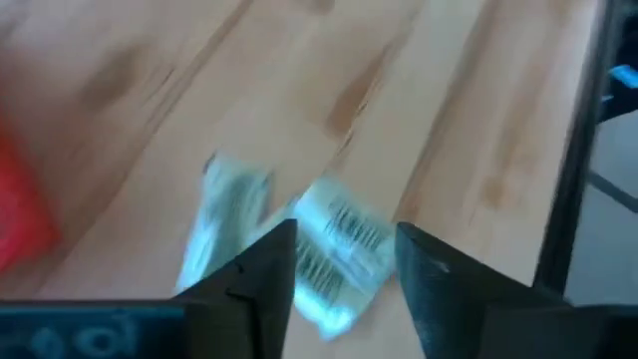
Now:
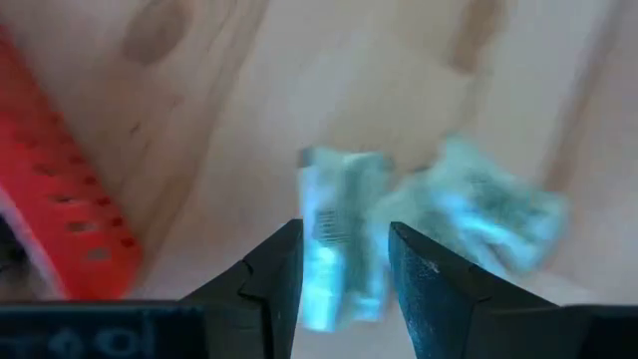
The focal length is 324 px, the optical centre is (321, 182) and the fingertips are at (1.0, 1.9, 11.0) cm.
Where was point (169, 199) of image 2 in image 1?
[93, 204]
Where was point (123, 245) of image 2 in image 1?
[47, 229]
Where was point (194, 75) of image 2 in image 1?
[130, 120]
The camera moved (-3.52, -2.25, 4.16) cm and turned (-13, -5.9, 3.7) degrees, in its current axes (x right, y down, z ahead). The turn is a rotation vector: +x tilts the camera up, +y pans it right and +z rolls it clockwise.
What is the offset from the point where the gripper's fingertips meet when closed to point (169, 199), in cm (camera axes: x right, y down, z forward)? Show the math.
Match in image 1: (93, 204)
Lens distortion: small
Corrected for the turn = (93, 204) rotated by (13, 5.9, -3.7) degrees = (138, 144)
Disparity in y = 144 - 199 = -55 px
Pixels from centre = 144 - 182 = -38 px
Depth = (focal length × move down - pixels from centre × move ahead) / disparity = (324 × (-2.25) - (-38) × 4.16) / (-55) = (-729 - (-158.08)) / (-55) = -570.92 / (-55) = 10.4 cm
Right of the camera = (x - centre x) × depth / focal length = (169 - 321) × 10.4 / 324 = -4.9 cm
Down from the camera = (y - centre y) × depth / focal length = (199 - 182) × 10.4 / 324 = 0.5 cm
From the fingertips = (right, down, depth) - fingertips = (-4.9, 0.5, 10.4) - (1.0, 1.9, 11.0) = (-5.9, -1.4, -0.6) cm
Between the fingers? no
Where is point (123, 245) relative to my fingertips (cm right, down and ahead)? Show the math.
Match in image 1: (47, 229)
Lens distortion: small
Corrected for the turn = (47, 229) rotated by (13, 5.9, -3.7) degrees = (104, 169)
Disparity in y = 169 - 245 = -76 px
Pixels from centre = 169 - 182 = -13 px
Depth = (focal length × move down - pixels from centre × move ahead) / disparity = (324 × (-2.25) - (-13) × 4.16) / (-76) = (-729 - (-54.08)) / (-76) = -674.92 / (-76) = 8.9 cm
Right of the camera = (x - centre x) × depth / focal length = (123 - 321) × 8.9 / 324 = -5.4 cm
Down from the camera = (y - centre y) × depth / focal length = (245 - 182) × 8.9 / 324 = 1.7 cm
From the fingertips = (right, down, depth) - fingertips = (-5.4, 1.7, 8.9) - (1.0, 1.9, 11.0) = (-6.4, -0.2, -2.1) cm
Between the fingers? no
